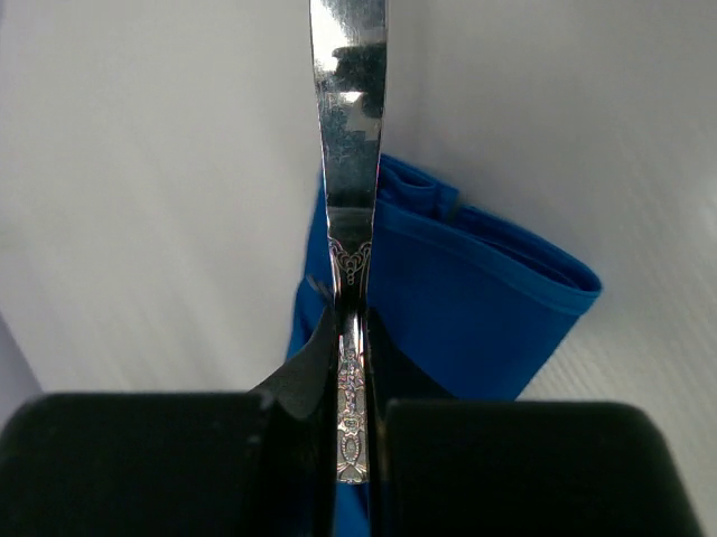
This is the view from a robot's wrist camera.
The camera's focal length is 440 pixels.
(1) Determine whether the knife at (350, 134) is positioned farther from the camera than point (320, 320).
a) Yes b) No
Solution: b)
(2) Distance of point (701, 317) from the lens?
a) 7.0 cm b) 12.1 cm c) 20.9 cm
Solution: b)
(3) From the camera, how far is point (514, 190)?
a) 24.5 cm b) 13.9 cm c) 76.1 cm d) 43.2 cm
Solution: b)
